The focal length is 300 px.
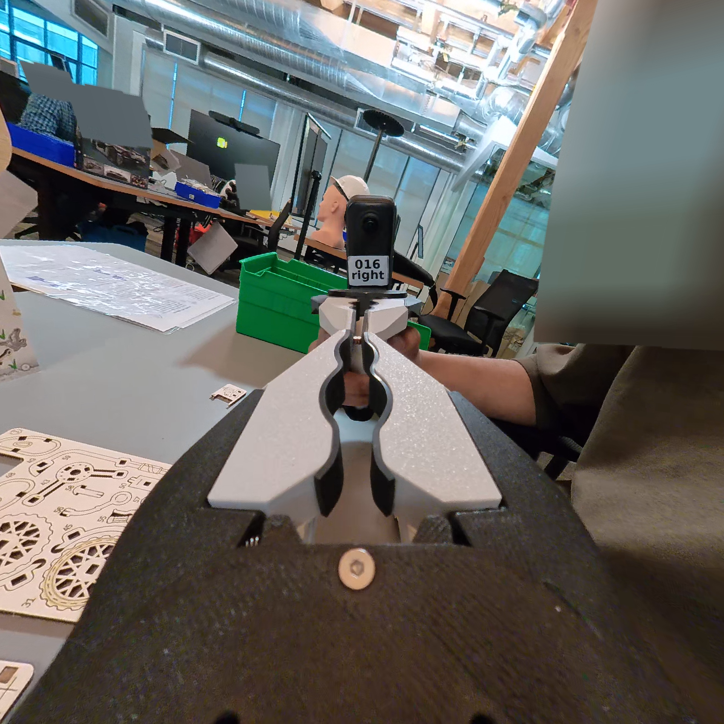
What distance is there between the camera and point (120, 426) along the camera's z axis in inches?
8.81

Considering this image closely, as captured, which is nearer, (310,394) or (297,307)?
(310,394)

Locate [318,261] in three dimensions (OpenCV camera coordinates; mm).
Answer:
(-265, -609, 1849)

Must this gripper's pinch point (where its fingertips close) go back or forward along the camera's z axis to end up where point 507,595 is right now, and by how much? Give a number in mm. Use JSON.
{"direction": "back", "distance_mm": 105}

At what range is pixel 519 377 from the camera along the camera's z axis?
0.401 metres

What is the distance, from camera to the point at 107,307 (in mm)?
373

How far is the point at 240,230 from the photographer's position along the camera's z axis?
11.115 ft

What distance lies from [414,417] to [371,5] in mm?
5372

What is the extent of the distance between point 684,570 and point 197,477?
0.833 ft

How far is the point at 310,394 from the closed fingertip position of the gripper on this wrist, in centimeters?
6.6

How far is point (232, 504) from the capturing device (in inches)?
2.51

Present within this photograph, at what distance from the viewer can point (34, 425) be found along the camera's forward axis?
0.661ft

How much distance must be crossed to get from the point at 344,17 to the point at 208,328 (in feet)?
17.887

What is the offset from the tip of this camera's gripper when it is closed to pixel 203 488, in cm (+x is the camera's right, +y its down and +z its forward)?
(-3.5, 4.2, -8.6)

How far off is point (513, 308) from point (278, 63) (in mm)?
5004

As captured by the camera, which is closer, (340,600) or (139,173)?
(340,600)

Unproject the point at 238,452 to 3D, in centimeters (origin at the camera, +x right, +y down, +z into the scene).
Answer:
(-3.0, 2.2, 7.5)

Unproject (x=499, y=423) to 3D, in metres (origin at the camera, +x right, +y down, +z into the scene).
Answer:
(0.189, 0.085, 0.418)

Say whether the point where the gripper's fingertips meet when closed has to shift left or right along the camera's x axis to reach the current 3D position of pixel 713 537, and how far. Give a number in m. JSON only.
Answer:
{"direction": "right", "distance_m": 0.184}

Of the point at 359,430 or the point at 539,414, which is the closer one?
the point at 359,430

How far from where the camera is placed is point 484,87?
338.2 centimetres

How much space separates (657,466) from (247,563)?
271 mm

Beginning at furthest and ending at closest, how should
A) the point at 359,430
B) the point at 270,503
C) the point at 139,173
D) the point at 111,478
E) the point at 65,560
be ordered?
1. the point at 139,173
2. the point at 359,430
3. the point at 111,478
4. the point at 65,560
5. the point at 270,503

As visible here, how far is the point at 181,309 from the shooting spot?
447mm

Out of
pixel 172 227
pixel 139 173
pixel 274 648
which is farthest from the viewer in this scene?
pixel 172 227

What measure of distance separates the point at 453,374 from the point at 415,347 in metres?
0.137

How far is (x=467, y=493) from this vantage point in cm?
6.6
